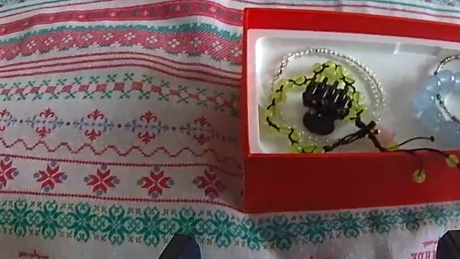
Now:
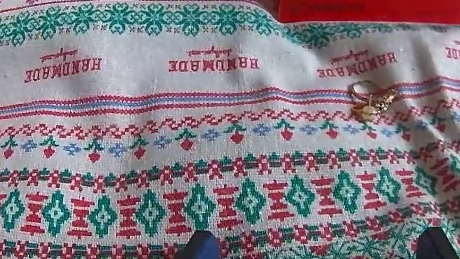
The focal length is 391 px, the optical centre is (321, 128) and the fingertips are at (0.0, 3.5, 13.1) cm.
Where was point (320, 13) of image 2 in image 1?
[286, 207]
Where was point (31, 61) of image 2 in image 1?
[10, 254]
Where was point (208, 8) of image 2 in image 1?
[168, 213]
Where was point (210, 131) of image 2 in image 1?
out of view
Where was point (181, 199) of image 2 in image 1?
out of view
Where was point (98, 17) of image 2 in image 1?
[63, 222]
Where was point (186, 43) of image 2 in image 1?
[148, 254]
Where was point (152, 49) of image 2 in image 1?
out of view
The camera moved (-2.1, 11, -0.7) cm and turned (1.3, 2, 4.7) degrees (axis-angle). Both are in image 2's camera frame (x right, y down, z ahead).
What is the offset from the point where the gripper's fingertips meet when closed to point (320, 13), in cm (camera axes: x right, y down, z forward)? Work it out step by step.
In image 1: (286, 207)
Lens distortion: small
With the camera's turn undone = (286, 207) rotated by (-1.3, -2, -4.7) degrees = (279, 220)
Shift in y = 220 - 13 = 207 px
Pixels from centre = 220 - 128 = 92 px
Depth = (focal length * move down - pixels from centre * move ahead) / shift = (391 * 11 - 92 * (-0.7)) / 207 = (4301 - (-64.4)) / 207 = 4365.4 / 207 = 21.1 cm
Right of the camera: about -0.1 cm
Down from the camera: about -6.4 cm
From the fingertips = (right, down, depth) - fingertips = (-0.1, -6.4, 21.1) - (0.0, 3.5, 13.1) = (-0.1, -9.9, 8.0) cm
Between the fingers? no
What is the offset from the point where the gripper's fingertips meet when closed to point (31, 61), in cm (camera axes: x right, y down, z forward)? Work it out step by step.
In image 1: (10, 254)
Lens distortion: too large to triangulate
Depth: about 14.3 cm
Right of the camera: about -13.5 cm
Down from the camera: about -3.1 cm
From the fingertips = (right, down, depth) - fingertips = (-13.5, -3.1, 14.3) - (0.0, 3.5, 13.1) = (-13.5, -6.6, 1.2) cm
Between the fingers? no
